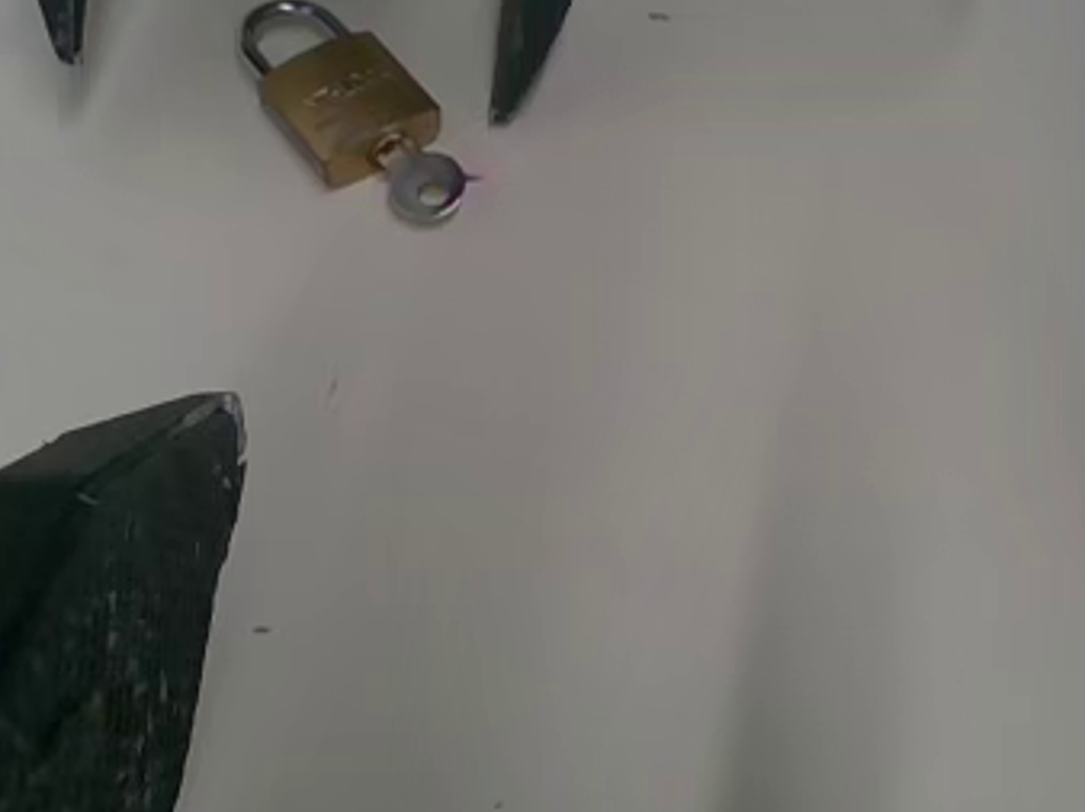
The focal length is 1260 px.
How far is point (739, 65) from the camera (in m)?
0.229
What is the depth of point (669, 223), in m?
0.210
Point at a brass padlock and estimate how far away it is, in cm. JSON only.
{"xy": [348, 101], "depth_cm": 20.5}
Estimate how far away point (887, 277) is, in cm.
20.8
